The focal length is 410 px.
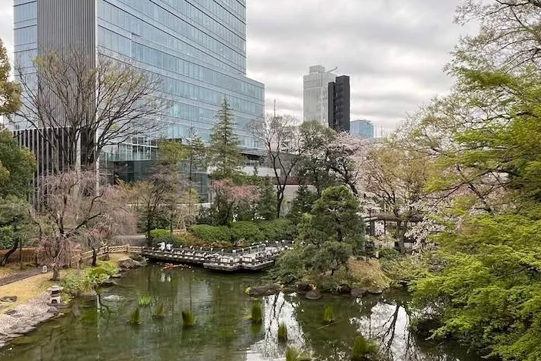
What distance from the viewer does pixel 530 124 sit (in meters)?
6.28

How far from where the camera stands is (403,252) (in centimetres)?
2087

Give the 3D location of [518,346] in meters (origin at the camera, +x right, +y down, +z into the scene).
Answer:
(3.91, 2.62, 6.49)

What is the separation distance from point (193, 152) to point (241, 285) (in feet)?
49.2

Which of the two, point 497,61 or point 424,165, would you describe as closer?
point 497,61

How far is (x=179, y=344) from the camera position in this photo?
11854 millimetres

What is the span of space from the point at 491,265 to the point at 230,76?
1928 inches

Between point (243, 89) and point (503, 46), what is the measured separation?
48003 mm

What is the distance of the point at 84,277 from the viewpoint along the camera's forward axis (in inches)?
683

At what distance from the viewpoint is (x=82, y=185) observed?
2019cm

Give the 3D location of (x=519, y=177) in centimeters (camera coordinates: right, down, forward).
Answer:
(459, -6, 758)

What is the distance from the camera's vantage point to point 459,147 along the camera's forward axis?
9588mm

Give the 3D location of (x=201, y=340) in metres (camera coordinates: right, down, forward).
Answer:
(-2.02, 4.70, 12.18)

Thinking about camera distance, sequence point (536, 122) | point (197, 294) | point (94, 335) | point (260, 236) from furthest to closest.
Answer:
1. point (260, 236)
2. point (197, 294)
3. point (94, 335)
4. point (536, 122)

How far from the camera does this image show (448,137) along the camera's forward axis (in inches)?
486

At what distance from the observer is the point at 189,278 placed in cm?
2084

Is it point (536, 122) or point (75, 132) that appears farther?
point (75, 132)

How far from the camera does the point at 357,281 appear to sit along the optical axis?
57.9 feet

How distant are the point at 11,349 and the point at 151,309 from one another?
15.8ft

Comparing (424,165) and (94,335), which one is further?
(424,165)

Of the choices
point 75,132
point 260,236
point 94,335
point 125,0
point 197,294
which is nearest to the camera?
point 94,335

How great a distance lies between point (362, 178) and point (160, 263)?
13.1m

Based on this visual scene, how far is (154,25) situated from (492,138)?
4017cm
